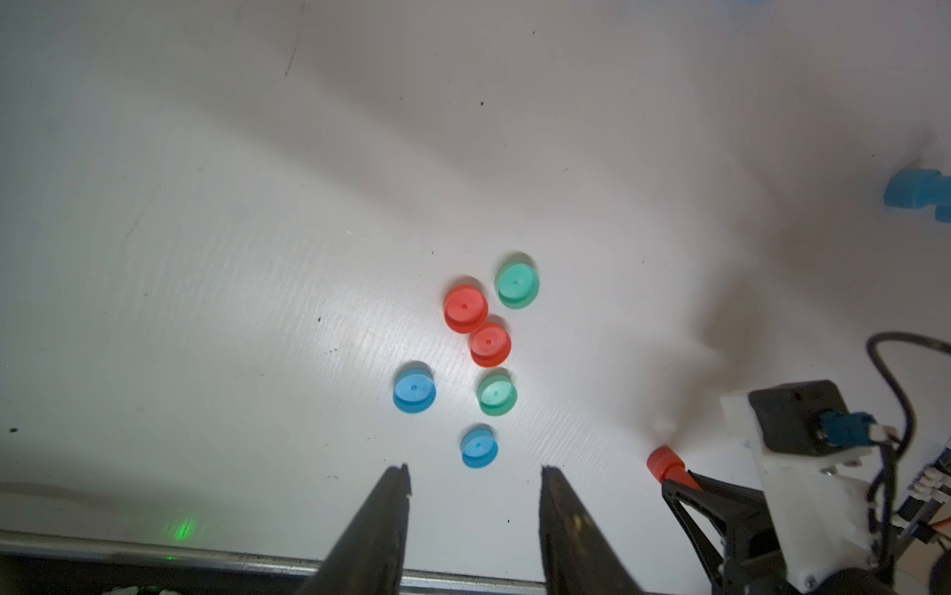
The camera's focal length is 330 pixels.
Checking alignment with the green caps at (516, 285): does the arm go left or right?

Right, that's it.

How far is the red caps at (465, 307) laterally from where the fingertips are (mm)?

It comes to 5 mm left.

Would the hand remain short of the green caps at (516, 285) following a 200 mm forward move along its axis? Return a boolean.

False

